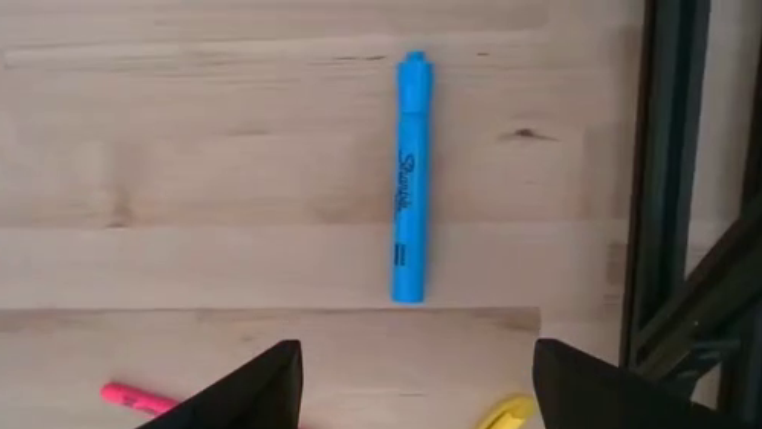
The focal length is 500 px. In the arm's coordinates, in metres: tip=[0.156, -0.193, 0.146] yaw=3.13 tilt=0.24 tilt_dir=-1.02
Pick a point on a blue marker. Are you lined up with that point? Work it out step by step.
Blue marker: at (410, 254)
Where the gripper would land: (438, 271)
Offset right in the picture ≈ -0.014 m
Offset up in the picture ≈ 0.012 m
Picture right, in the arm's axes = (cos(yaw), sin(yaw)) = (cos(3.13), sin(3.13)) = (-1.000, 0.012)
Picture up, in the arm's axes = (-sin(yaw), cos(yaw)) = (-0.012, -1.000)
Move = offset right · picture right + offset up · picture up = -0.014 · (-1.000, 0.012) + 0.012 · (-0.012, -1.000) = (0.014, -0.012) m
Goal = tip + move = (0.156, -0.193) + (0.014, -0.012) = (0.170, -0.205) m
Distance to move = √(0.014² + (-0.012)²) = 0.018 m
Lined up (within 0.02 m)? 0.018 < 0.02, so yes
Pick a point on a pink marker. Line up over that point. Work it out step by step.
Pink marker: at (118, 394)
Where the gripper would land: (438, 271)
Offset right in the picture ≈ -0.189 m
Offset up in the picture ≈ -0.074 m
Picture right, in the arm's axes = (cos(yaw), sin(yaw)) = (cos(3.13), sin(3.13)) = (-1.000, 0.012)
Picture up, in the arm's axes = (-sin(yaw), cos(yaw)) = (-0.012, -1.000)
Move = offset right · picture right + offset up · picture up = -0.189 · (-1.000, 0.012) + (-0.074) · (-0.012, -1.000) = (0.190, 0.072) m
Goal = tip + move = (0.156, -0.193) + (0.190, 0.072) = (0.346, -0.121) m
Distance to move = √(0.190² + 0.072²) = 0.203 m
Lined up before moving (within 0.02 m)? 0.203 ≥ 0.02, so no
